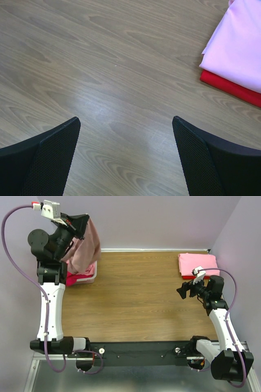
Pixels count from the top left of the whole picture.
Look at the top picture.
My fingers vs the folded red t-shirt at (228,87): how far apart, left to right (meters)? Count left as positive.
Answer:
-0.203
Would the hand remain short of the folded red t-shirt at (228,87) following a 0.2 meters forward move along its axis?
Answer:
no
